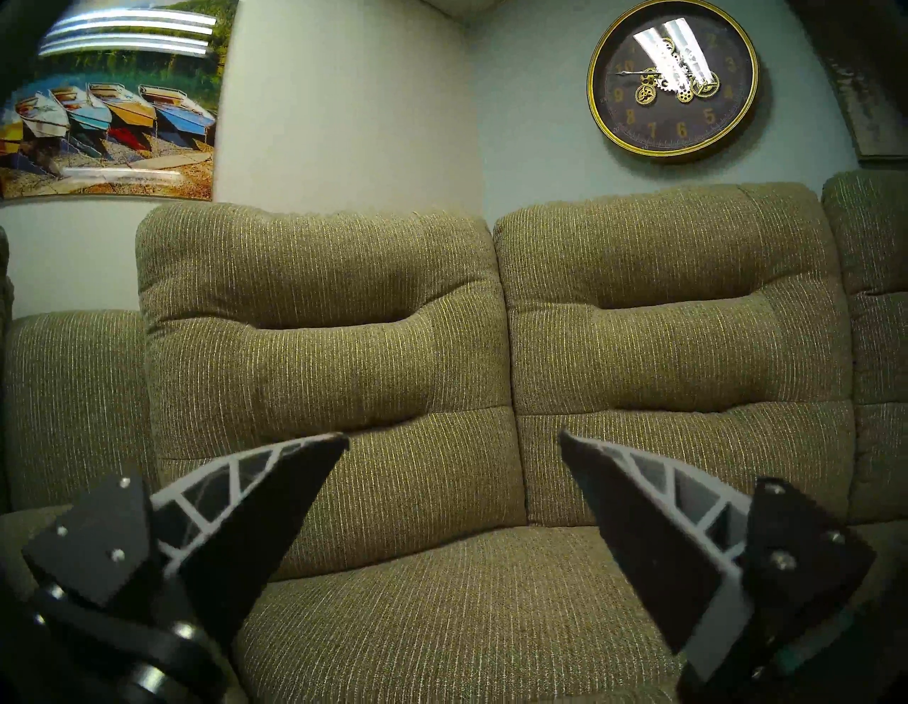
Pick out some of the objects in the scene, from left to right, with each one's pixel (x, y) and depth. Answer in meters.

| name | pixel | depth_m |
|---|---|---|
| boat picture | [185, 115] | 0.808 |
| round wall clock | [668, 78] | 0.924 |
| beige fabric couch | [738, 334] | 0.528 |

